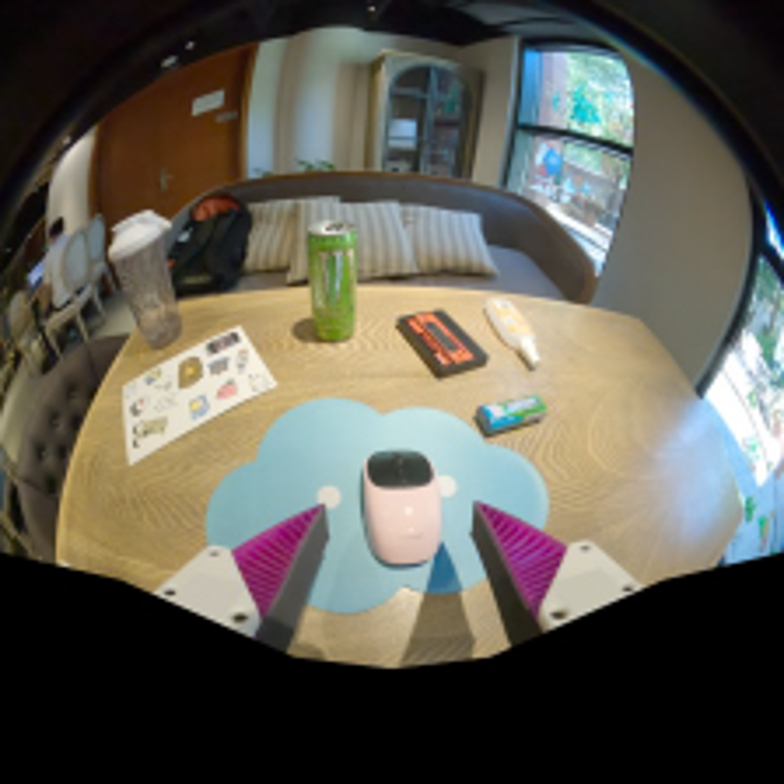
<question>how wide is the pink mouse located at 400,495, more than 0.08 m?</question>
<answer>No</answer>
<question>Depth of the pink mouse located at 400,495 from the viewer? Reply in plain English.</question>
<answer>I'd say 0.228 m.</answer>
